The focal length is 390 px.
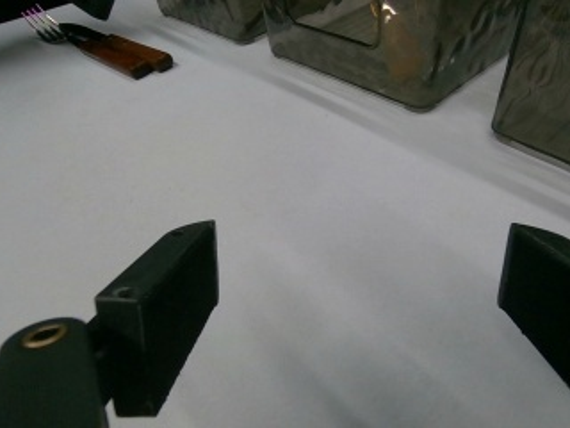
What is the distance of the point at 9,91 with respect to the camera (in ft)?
1.113

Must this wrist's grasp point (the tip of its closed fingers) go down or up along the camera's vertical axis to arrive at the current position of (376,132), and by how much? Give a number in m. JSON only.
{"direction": "up", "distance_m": 0.053}

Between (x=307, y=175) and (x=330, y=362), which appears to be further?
(x=307, y=175)

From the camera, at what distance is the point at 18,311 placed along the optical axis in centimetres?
17.5

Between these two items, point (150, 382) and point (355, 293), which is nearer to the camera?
point (150, 382)

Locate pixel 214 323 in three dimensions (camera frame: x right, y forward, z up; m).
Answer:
(-0.027, 0.152, -0.042)

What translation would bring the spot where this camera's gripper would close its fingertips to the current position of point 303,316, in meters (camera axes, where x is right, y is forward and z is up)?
(-0.012, 0.036, -0.032)

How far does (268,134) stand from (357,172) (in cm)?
6.5

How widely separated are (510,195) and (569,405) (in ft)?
0.299

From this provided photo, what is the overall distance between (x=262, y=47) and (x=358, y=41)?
0.119m

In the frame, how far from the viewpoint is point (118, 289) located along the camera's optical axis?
6.8 centimetres

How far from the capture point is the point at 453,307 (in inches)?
5.42

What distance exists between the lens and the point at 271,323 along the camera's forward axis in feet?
0.484

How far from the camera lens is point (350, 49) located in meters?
0.237

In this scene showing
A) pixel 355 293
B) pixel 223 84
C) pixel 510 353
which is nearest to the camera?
pixel 510 353

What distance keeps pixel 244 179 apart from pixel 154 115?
107 millimetres

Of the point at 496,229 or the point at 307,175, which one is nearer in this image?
the point at 496,229

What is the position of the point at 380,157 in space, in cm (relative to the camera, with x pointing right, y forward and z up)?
(5.1, 20.2, 3.0)

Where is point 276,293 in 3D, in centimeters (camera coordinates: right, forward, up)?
(-0.3, 15.6, -3.2)

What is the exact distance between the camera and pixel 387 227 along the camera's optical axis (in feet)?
0.554

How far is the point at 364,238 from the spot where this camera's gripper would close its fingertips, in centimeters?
5.8

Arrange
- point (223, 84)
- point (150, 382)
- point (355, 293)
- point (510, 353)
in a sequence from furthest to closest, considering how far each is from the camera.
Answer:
1. point (223, 84)
2. point (355, 293)
3. point (510, 353)
4. point (150, 382)

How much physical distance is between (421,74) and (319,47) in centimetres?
8.0

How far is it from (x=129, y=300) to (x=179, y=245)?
0.80 inches

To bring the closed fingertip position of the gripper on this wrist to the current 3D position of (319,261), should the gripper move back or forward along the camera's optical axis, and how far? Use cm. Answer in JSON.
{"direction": "forward", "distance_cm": 5.2}

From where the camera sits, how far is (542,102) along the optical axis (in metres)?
0.166

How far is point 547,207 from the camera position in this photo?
16.0cm
